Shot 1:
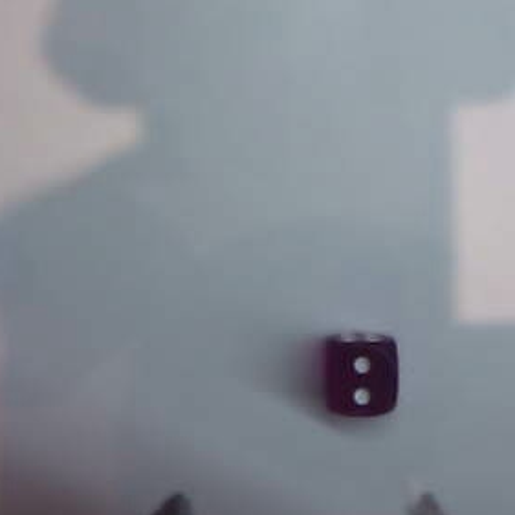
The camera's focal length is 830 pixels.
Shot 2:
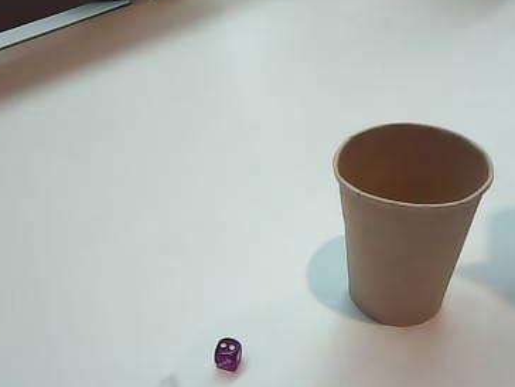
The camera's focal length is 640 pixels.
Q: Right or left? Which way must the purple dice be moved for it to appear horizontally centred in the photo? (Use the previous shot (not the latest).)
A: left
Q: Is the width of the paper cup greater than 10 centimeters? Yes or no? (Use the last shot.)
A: No
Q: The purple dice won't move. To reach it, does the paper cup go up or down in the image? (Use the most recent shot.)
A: down
